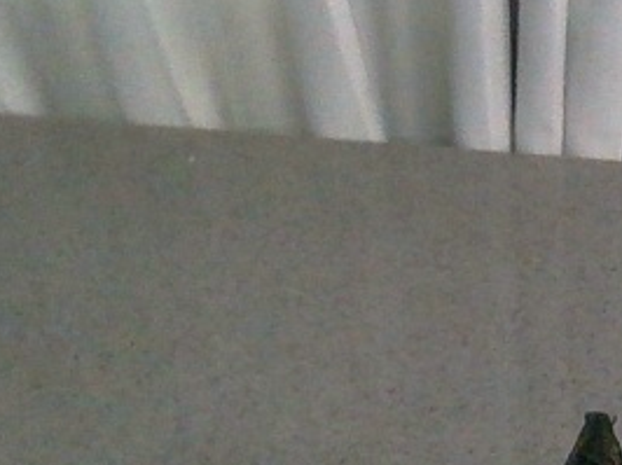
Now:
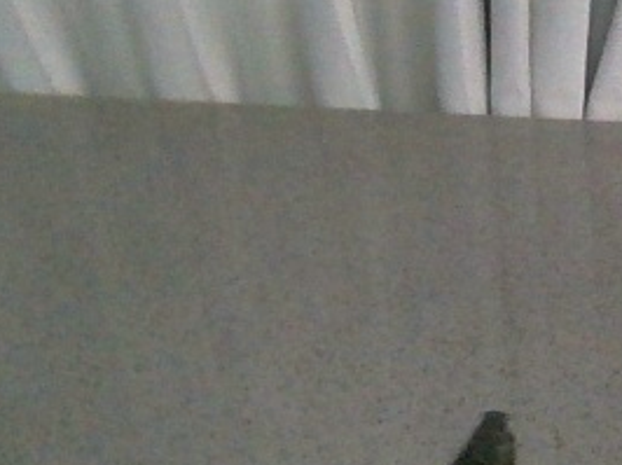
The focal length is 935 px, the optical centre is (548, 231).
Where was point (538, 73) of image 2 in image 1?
[573, 106]
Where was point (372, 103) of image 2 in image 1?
[376, 135]
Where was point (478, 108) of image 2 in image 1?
[499, 144]
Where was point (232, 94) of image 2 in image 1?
[212, 119]
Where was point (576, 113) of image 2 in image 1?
[616, 153]
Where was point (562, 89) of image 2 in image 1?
[600, 125]
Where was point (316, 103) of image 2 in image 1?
[311, 133]
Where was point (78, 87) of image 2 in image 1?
[33, 105]
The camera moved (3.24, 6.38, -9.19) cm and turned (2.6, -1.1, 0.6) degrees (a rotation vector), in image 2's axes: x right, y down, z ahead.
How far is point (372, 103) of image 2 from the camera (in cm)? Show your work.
In image 1: (376, 135)
Lens distortion: small
Corrected for the turn = (376, 135) rotated by (-2.6, 1.1, -0.6) degrees = (394, 180)
Disparity in y = 180 - 103 = 77 px
Pixels from centre = 180 - 231 = -51 px
Depth = (focal length * move down - pixels from centre * move ahead) / disparity = (935 * 6.38 - (-51) * (-9.19)) / 77 = (5965.3 - 468.69) / 77 = 5496.61 / 77 = 71.4 cm
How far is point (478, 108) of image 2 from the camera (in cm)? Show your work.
In image 1: (499, 144)
Lens distortion: small
Corrected for the turn = (499, 144) rotated by (-2.6, 1.1, -0.6) degrees = (516, 187)
Disparity in y = 187 - 108 = 79 px
Pixels from centre = 187 - 231 = -44 px
Depth = (focal length * move down - pixels from centre * move ahead) / disparity = (935 * 6.38 - (-44) * (-9.19)) / 79 = (5965.3 - 404.36) / 79 = 5560.94 / 79 = 70.4 cm
